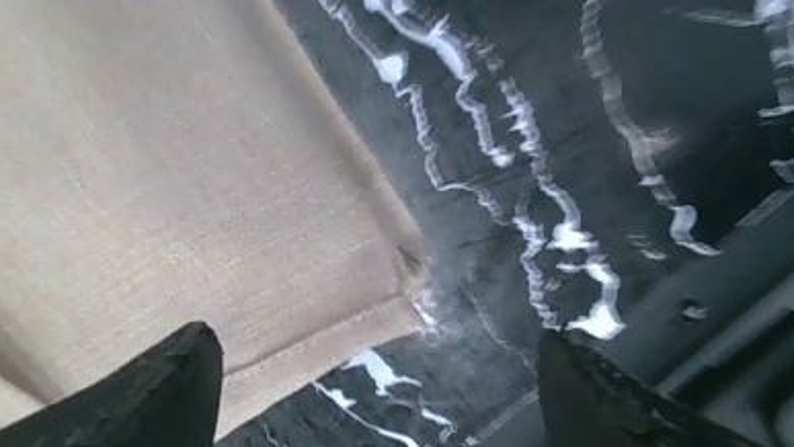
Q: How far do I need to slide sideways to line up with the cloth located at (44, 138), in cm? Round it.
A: It comes to 8 cm left.
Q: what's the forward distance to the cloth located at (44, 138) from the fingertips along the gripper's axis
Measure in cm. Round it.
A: 5 cm more.
